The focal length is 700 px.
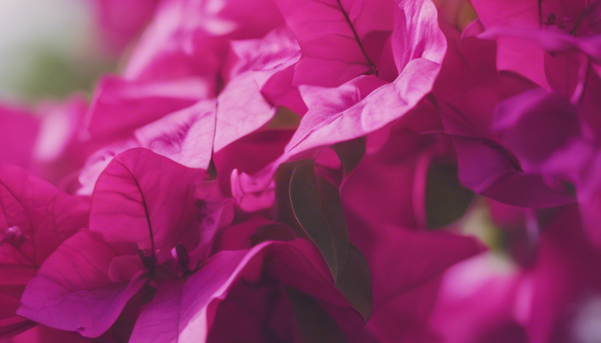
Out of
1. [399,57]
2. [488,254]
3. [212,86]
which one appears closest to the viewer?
[399,57]

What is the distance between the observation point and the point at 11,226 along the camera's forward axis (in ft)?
0.77

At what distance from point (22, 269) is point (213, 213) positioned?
0.23ft

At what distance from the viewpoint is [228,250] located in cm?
22

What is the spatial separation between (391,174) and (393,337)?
67 mm

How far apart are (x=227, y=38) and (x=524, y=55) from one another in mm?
120

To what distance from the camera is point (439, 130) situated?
0.23 metres

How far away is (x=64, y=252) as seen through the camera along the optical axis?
0.73ft

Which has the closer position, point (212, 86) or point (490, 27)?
point (490, 27)

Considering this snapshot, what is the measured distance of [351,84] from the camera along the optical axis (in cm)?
22

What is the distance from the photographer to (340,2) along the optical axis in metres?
0.23

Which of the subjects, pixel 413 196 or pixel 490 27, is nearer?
pixel 490 27

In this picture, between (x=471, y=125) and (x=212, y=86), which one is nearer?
(x=471, y=125)

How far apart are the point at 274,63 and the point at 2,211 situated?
103 mm

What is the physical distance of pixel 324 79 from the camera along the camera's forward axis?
23 centimetres

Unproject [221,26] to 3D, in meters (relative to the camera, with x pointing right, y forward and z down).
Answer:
(-0.03, 0.28, -0.06)

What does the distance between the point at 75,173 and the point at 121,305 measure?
80 millimetres

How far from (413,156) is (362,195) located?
0.03 meters

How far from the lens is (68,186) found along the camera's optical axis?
0.87ft

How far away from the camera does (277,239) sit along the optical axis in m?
0.22

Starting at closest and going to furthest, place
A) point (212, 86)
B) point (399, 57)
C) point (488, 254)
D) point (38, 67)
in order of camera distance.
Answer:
point (399, 57) < point (212, 86) < point (488, 254) < point (38, 67)

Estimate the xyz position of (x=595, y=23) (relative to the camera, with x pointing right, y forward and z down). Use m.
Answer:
(0.09, 0.22, -0.05)

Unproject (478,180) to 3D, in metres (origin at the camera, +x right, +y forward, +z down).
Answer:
(0.05, 0.21, 0.00)
